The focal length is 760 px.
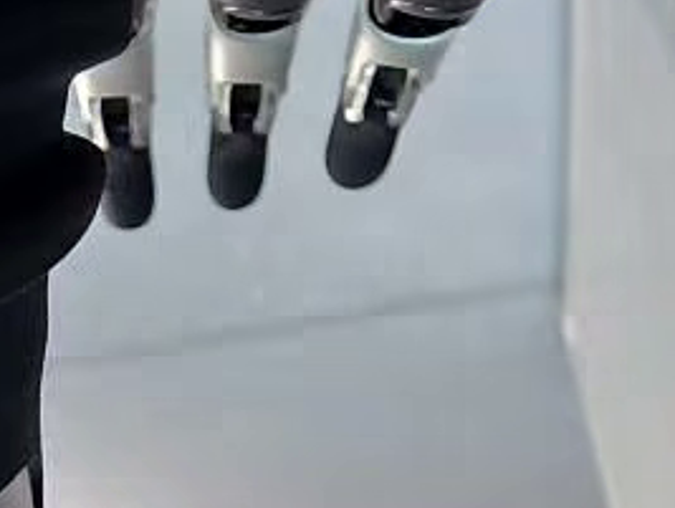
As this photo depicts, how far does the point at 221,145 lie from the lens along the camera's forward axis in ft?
0.55

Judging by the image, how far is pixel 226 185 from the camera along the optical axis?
181mm

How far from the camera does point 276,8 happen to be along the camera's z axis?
126 mm

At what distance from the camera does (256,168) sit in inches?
6.93
